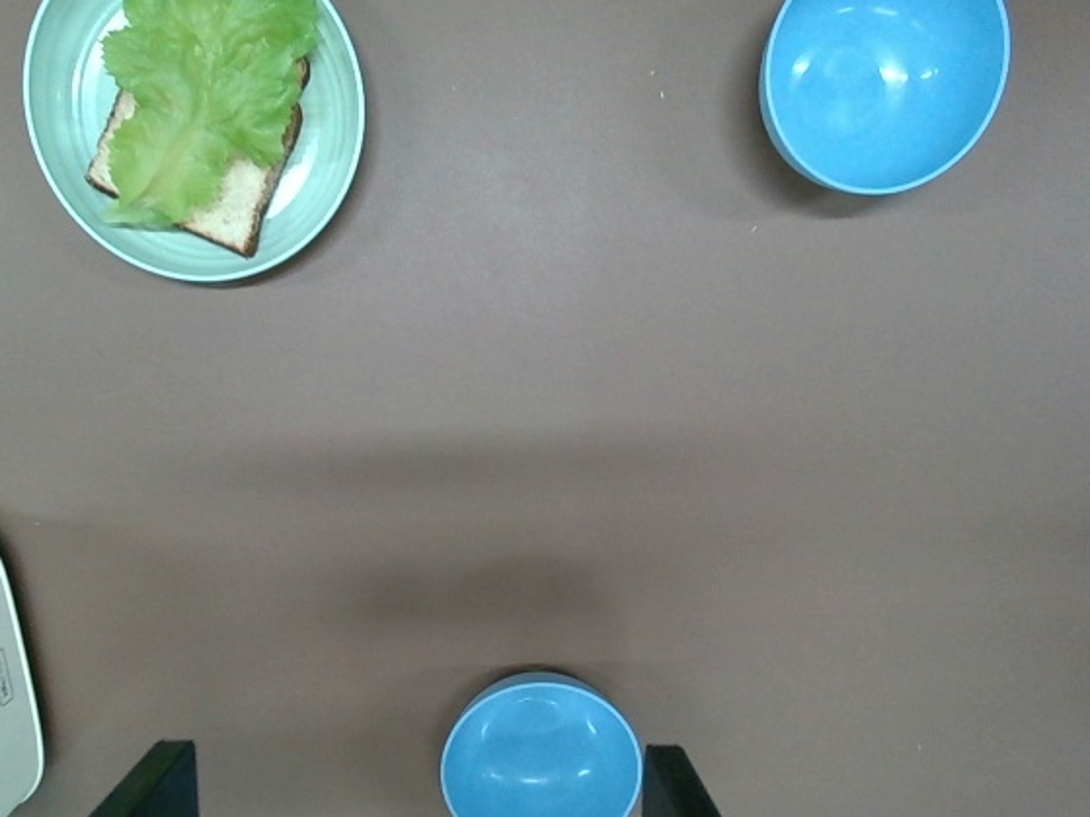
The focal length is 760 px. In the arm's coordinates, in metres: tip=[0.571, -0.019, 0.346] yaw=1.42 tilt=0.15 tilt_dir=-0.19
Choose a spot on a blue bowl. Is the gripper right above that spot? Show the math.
Blue bowl: pixel (541, 767)
Going straight down, the gripper lands at: (459, 442)
Gap right in the image ≈ 0.054 m
Gap up in the image ≈ -0.238 m
Image right, in the arm's axes = (cos(yaw), sin(yaw)) = (cos(1.42), sin(1.42)) = (0.150, 0.989)
Image up, in the arm's axes = (-sin(yaw), cos(yaw)) = (-0.989, 0.150)
Move = gap right × image right + gap up × image up = 0.054 × (0.150, 0.989) + (-0.238) × (-0.989, 0.150) = (0.243, 0.018) m
Target = tip + move = (0.571, -0.019) + (0.243, 0.018) = (0.814, -0.001) m
Length of the move = √(0.243² + 0.018²) = 0.244 m
Lined up (within 0.02 m)? 0.244 ≥ 0.02, so no
